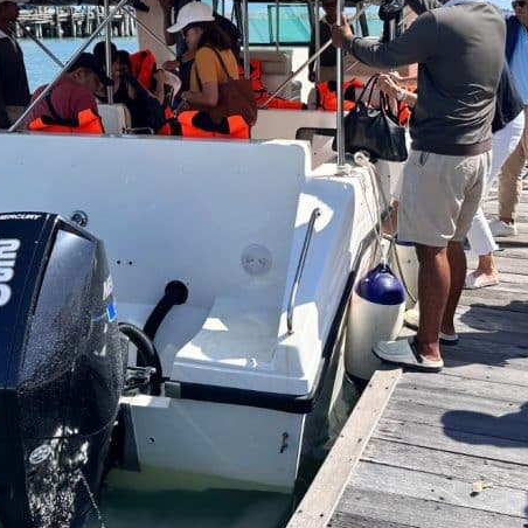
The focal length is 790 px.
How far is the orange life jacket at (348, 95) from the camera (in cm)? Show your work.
Opposite edges: (315, 92), (364, 86)
Real span ≈ 36.8 cm
Span in pixels = √((364 - 315)² + (92 - 86)²) = 49 px
Distance from the camera = focal length × real span / span in pixels = 790 × 36.8 / 49 = 593.3 cm
